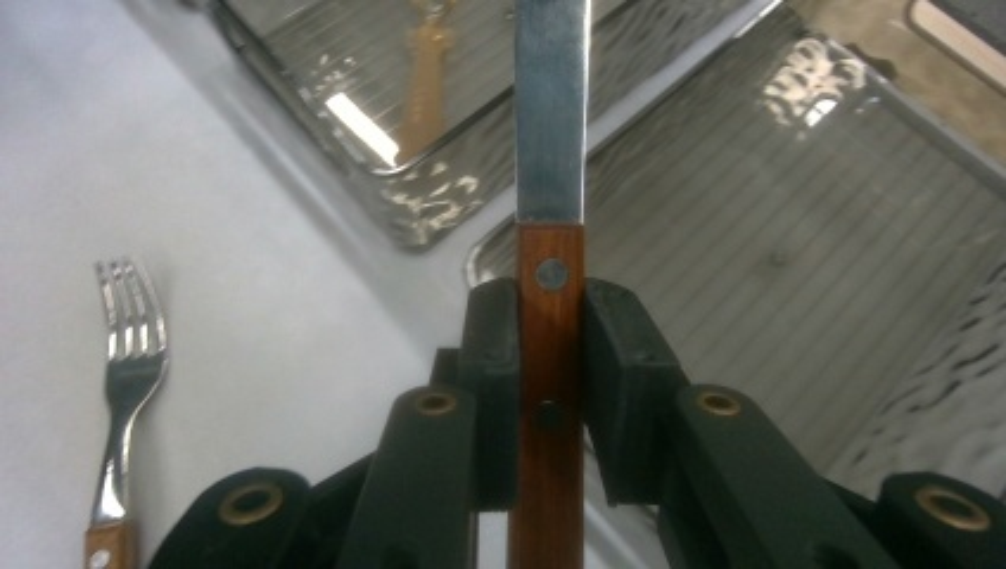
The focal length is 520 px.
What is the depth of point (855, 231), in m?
0.245
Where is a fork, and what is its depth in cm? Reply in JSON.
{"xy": [138, 335], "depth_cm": 21.9}
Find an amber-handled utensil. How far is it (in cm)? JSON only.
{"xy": [423, 96], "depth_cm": 25.8}
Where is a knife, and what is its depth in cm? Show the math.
Location: (554, 240)
Endpoints: (519, 284), (583, 284)
Apparent span = 583 - 519 = 64 px
Physical span ≈ 1.0 cm
Distance = focal length × physical span / apparent span = 520 × 1.0 / 64 = 8.1 cm
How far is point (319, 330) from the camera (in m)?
0.224
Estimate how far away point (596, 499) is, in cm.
20.7
